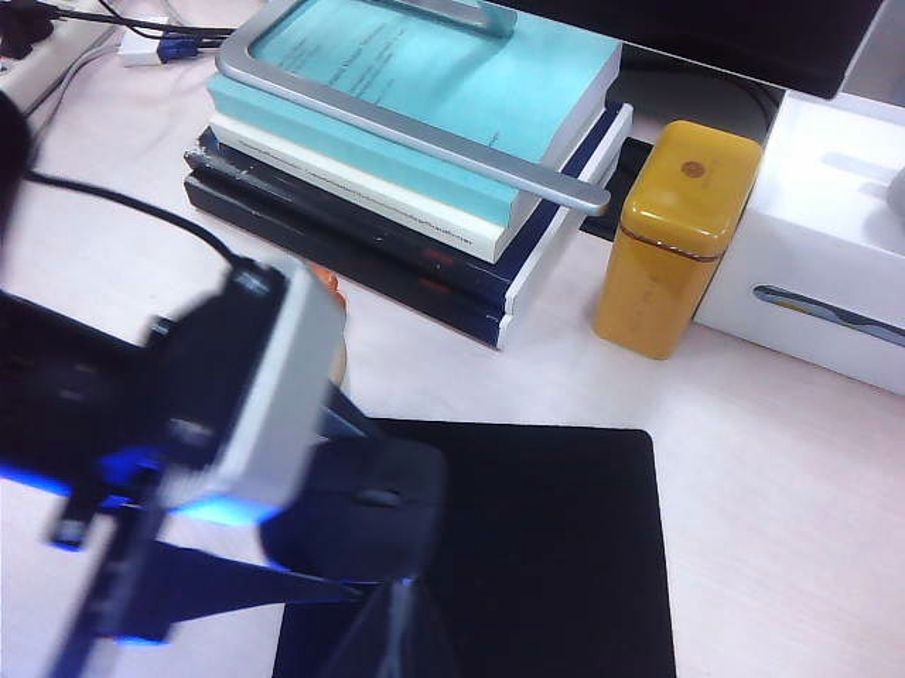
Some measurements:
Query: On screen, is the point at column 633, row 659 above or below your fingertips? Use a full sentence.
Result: The point at column 633, row 659 appears below the fingertips in the image.
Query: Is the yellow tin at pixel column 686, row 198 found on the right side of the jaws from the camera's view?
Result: Yep.
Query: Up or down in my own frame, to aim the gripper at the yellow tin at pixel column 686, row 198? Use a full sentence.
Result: In gripper coordinates, pointing straight at the yellow tin at pixel column 686, row 198 requires the gripper to move down.
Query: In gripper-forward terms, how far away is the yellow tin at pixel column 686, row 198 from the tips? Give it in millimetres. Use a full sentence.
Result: Ignoring sideways offset, the yellow tin at pixel column 686, row 198 is ahead of the fingertips along the gripper's axis by 285 mm.
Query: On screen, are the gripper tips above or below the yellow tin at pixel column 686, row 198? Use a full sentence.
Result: In the picture, the gripper tips are below the yellow tin at pixel column 686, row 198.
